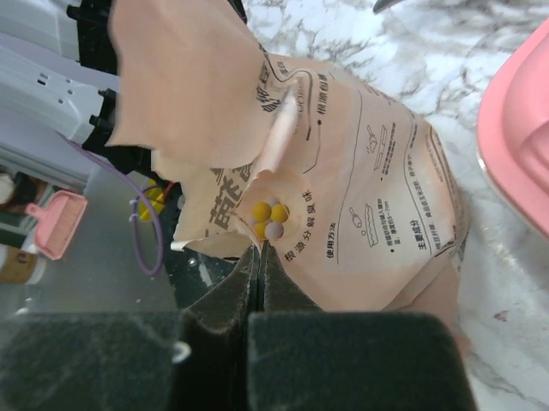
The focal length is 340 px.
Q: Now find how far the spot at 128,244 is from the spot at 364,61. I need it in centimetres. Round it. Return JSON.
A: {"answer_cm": 45}
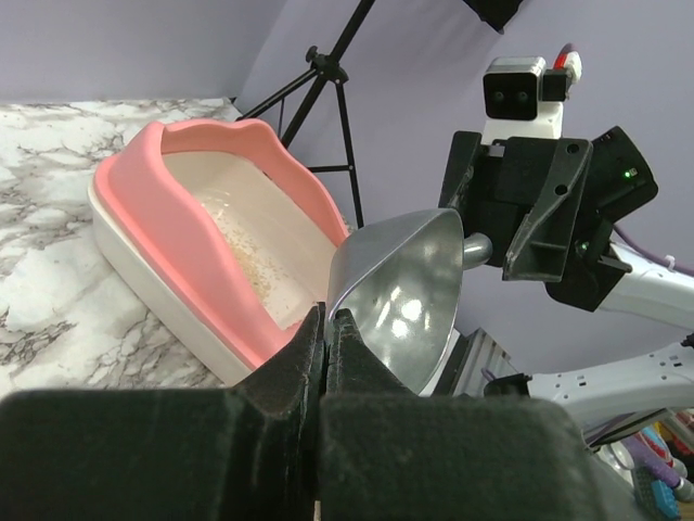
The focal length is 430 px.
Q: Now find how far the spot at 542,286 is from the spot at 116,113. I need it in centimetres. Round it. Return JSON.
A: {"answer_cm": 81}
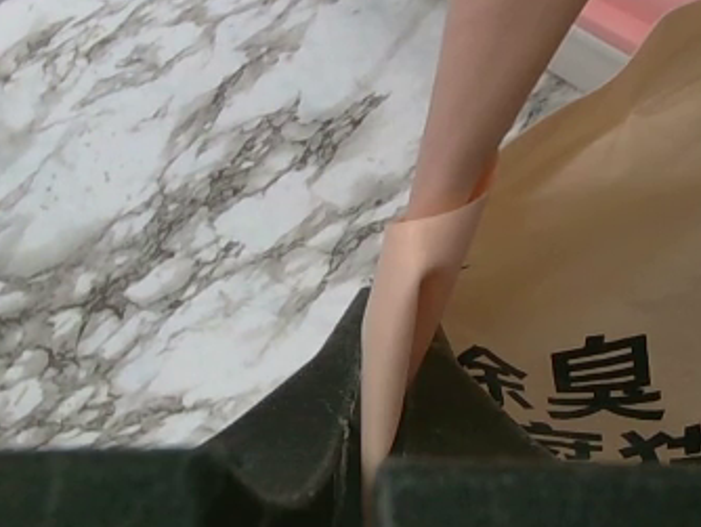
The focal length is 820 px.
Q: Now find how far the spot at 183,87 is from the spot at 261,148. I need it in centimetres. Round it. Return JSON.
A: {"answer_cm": 9}
